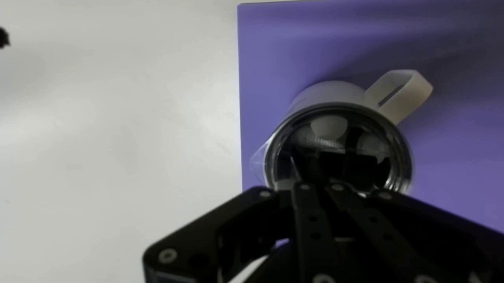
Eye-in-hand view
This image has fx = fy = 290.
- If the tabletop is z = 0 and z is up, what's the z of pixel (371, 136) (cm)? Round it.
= 9
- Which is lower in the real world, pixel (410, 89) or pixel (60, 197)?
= pixel (60, 197)
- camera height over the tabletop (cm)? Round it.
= 27
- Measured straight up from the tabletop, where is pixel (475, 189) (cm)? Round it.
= 0
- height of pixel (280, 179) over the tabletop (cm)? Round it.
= 10
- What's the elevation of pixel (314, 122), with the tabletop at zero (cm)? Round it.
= 9
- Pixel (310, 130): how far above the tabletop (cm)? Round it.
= 9
